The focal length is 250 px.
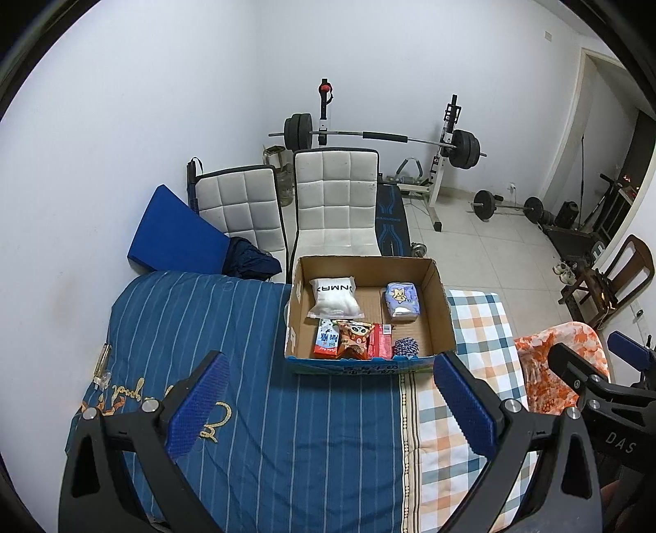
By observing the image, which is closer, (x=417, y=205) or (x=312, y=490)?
(x=312, y=490)

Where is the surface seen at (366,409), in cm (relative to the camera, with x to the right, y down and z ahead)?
(7.8, 27.8, 48.3)

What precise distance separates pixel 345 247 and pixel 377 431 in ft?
3.050

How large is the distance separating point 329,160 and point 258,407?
1.028 meters

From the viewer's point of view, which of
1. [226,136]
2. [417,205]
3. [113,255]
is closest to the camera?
[113,255]

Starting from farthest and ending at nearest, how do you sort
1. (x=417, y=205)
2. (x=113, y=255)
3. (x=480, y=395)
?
(x=417, y=205) > (x=113, y=255) > (x=480, y=395)

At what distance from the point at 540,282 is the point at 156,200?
268.7cm

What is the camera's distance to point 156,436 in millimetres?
51

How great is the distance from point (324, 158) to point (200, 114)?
0.654 metres

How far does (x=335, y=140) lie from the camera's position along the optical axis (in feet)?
6.341

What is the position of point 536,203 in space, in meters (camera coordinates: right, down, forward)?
(2.362, -0.858, 2.055)

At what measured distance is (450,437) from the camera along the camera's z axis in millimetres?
425

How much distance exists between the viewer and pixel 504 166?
196.0 cm

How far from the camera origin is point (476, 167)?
80.34 inches

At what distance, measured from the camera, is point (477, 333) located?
0.583 m

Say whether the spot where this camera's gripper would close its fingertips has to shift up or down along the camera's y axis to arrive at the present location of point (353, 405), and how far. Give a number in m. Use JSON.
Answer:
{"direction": "down", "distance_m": 0.236}

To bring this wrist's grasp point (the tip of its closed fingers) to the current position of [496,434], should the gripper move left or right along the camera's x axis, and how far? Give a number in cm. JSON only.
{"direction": "right", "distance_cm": 5.4}

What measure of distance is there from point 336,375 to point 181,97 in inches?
46.48

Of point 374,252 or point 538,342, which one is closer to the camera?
point 538,342

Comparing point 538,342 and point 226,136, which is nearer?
point 538,342

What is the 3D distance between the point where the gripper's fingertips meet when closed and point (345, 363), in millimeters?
350

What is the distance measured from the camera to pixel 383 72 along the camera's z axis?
1.470 meters

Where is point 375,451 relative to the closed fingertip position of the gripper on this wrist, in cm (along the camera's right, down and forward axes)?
(9.4, 31.9, 29.2)

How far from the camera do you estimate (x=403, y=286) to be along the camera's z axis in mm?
639

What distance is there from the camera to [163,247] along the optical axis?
749mm

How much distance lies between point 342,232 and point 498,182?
6.791 feet

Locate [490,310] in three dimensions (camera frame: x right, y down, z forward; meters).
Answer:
(0.471, 0.094, 0.628)
